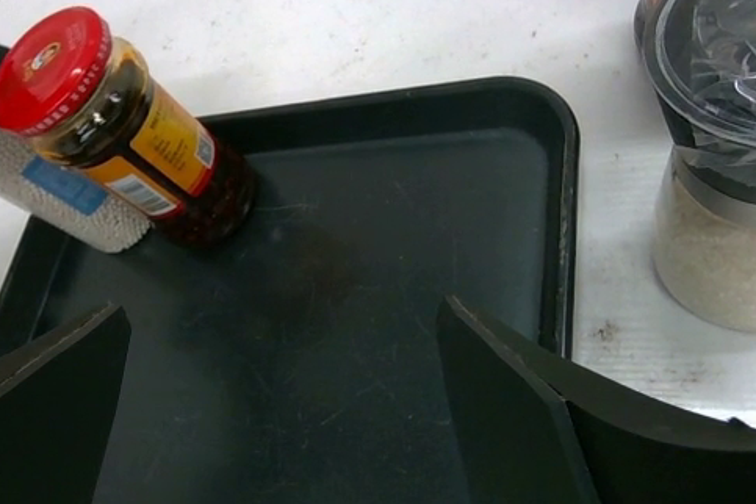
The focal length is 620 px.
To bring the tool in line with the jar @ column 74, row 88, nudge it left.
